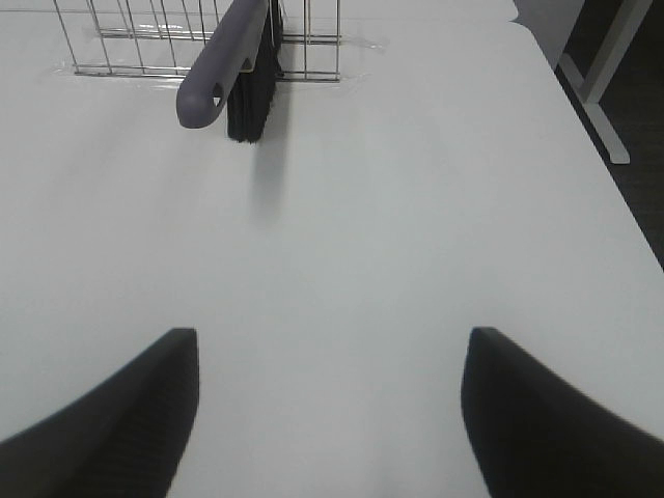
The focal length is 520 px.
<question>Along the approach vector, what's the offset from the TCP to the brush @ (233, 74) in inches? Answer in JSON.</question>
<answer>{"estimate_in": 12.1}</answer>
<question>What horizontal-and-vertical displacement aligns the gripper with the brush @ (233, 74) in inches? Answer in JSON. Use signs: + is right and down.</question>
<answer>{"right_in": -2.7, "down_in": -1.7}</answer>
